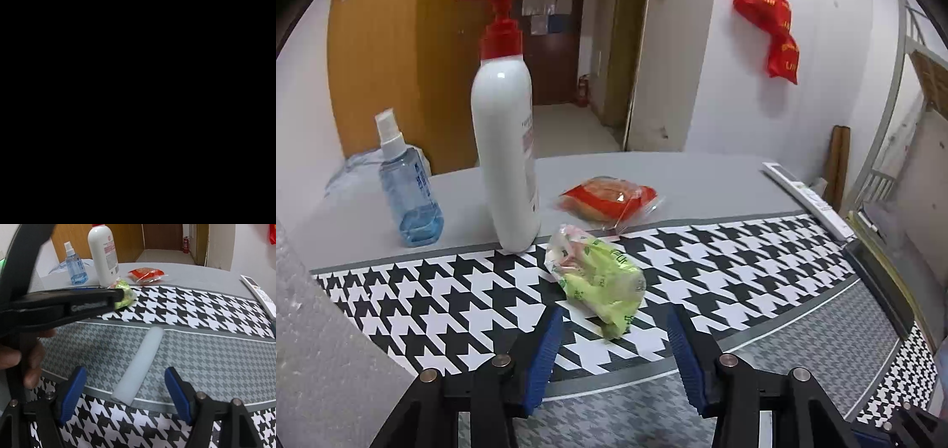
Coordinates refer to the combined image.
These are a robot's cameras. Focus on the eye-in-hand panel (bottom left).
Q: Give the depth of the point at (65, 384) relative to the camera.
A: 79 mm
Q: Give me the range from the camera to the point at (193, 244).
A: 2234 mm
Q: What distance separates the white foam roll located at (140, 361) from the point at (153, 259)?
A: 2983 mm
